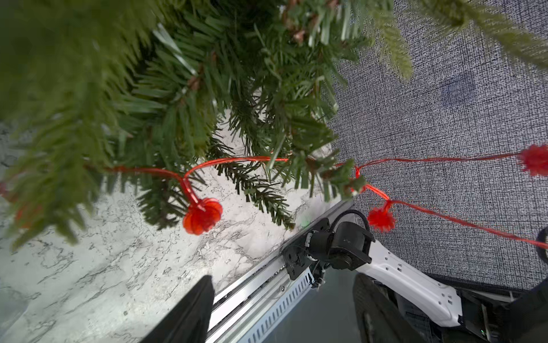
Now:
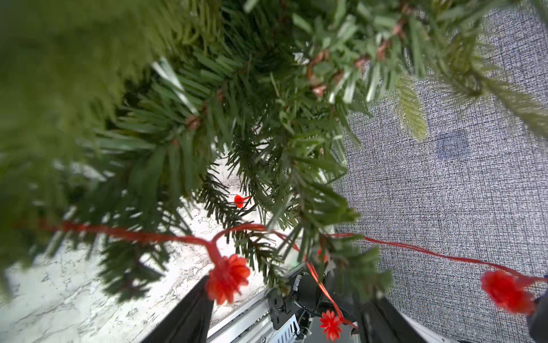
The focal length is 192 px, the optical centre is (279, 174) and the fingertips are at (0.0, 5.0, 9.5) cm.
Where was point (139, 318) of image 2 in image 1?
[173, 275]
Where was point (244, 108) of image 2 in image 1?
[237, 66]
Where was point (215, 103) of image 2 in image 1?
[211, 62]
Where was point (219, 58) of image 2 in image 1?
[208, 19]
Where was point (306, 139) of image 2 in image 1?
[293, 82]
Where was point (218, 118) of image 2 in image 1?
[214, 75]
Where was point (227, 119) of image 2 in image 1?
[222, 77]
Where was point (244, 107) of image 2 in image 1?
[237, 65]
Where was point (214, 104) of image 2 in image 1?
[210, 64]
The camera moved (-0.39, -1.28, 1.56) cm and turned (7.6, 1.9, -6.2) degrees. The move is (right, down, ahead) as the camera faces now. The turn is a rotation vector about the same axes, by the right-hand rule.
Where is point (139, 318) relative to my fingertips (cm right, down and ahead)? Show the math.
In image 1: (173, 275)
Lens distortion: small
With the camera's turn undone = (173, 275) rotated by (-7.6, -1.9, 6.2) degrees = (142, 299)
Shift in y = 299 - 318 = -19 px
Pixels from centre = 299 - 174 = 125 px
Depth = (focal length × move down - pixels from centre × move ahead) / shift = (192 × (-1.28) - 125 × 1.56) / (-19) = (-245.76 - 195) / (-19) = -440.76 / (-19) = 23.2 cm
Right of the camera ≈ -17.1 cm
Down from the camera ≈ 16.3 cm
Offset = (right, down, depth) - fingertips = (-17.1, 16.3, 23.2) - (0.0, 5.0, 9.5) = (-17.1, 11.3, 13.7) cm
Between the fingers? no
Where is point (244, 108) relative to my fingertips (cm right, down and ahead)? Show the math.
In image 1: (237, 66)
Lens distortion: small, but non-square pixels can throw off triangulation
Depth by eye ≈ 9.5 cm
Right of the camera ≈ -1.8 cm
Down from the camera ≈ -3.1 cm
Offset = (right, down, depth) - fingertips = (-1.8, -3.1, 9.5) - (0.0, 5.0, 9.5) = (-1.8, -8.1, 0.0) cm
Between the fingers? no
